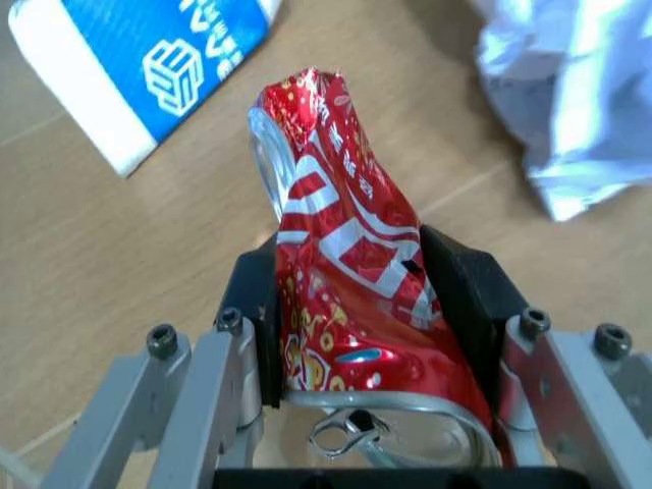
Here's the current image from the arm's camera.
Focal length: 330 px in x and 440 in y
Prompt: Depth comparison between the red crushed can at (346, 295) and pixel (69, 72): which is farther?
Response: pixel (69, 72)

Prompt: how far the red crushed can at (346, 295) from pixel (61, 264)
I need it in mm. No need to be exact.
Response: 151

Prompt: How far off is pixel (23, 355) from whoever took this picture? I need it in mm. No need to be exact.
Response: 150

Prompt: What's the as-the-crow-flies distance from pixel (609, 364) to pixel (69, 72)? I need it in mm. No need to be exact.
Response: 207

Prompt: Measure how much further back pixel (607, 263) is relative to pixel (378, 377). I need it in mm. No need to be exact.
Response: 43

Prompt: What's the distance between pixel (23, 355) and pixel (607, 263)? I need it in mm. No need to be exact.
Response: 254

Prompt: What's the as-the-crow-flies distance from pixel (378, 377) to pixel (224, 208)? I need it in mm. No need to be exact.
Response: 104

